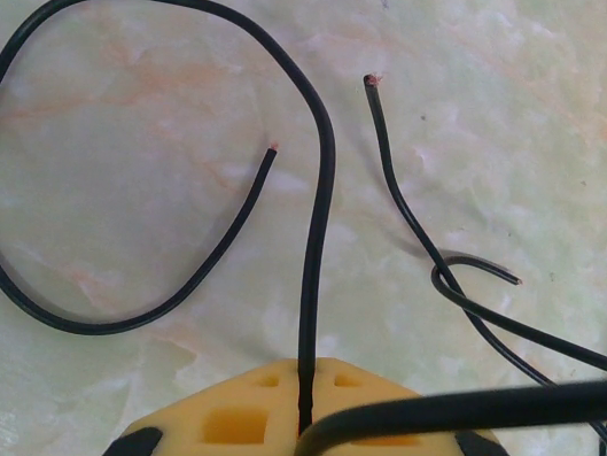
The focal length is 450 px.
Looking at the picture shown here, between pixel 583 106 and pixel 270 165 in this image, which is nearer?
pixel 270 165

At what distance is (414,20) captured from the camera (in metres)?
0.178

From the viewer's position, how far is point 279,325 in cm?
15.0

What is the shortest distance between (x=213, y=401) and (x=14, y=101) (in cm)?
10.7

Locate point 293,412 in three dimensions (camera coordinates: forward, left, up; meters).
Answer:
(0.070, 0.002, -0.028)

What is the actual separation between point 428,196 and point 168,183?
0.319ft

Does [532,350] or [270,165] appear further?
[532,350]

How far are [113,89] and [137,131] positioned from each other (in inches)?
0.58

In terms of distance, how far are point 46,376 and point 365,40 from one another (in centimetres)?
15.4

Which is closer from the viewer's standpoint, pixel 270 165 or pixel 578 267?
pixel 270 165

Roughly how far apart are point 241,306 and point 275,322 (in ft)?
0.042

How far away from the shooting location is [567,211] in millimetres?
201

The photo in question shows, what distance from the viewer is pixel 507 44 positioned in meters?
0.195

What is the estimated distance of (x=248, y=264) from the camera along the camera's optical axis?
0.148 m

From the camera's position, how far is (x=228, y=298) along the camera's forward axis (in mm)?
145

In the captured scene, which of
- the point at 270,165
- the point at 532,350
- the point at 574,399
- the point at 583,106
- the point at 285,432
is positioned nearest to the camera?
the point at 574,399

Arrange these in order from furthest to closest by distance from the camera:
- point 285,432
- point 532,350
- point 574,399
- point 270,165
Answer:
point 532,350 → point 270,165 → point 285,432 → point 574,399

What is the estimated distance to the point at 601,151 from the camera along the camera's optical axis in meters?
0.212

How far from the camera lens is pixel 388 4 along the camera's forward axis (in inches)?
6.84

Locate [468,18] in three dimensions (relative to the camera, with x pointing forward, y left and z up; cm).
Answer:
(18.8, -7.0, 8.9)

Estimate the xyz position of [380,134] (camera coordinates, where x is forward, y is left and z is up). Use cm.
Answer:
(16.8, -2.9, 3.5)

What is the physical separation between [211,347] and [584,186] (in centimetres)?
18.0

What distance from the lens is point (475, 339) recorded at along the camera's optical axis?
0.586 feet
